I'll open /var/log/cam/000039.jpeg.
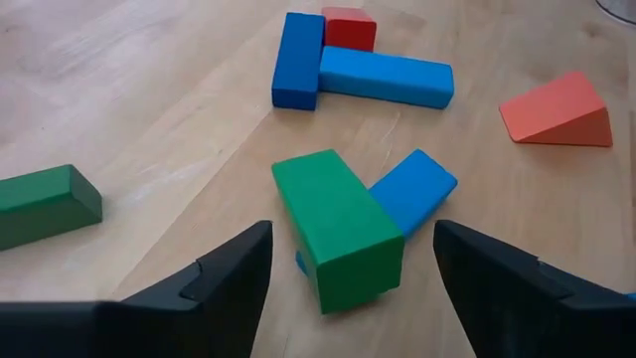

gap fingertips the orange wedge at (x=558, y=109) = 5.7 inches.
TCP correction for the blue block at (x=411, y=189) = Right 1.2 inches, up 0.2 inches.
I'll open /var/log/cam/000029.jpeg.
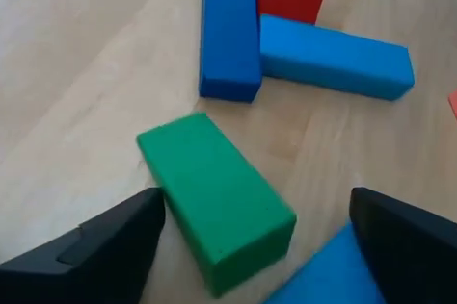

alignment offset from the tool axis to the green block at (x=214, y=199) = Left 0.5 inches, up 0.3 inches.
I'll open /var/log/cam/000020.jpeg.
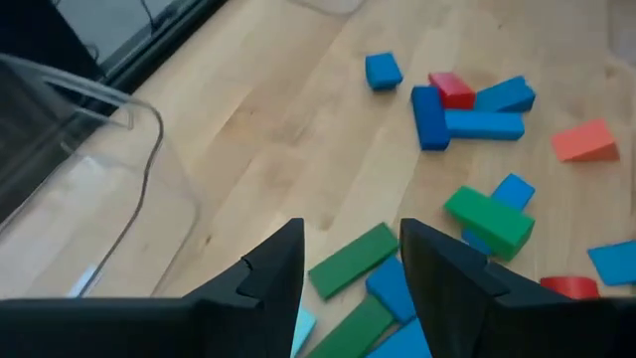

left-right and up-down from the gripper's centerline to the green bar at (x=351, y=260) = Right 0.5 inches, down 3.3 inches.
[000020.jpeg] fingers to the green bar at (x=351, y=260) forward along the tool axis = 4.5 inches.
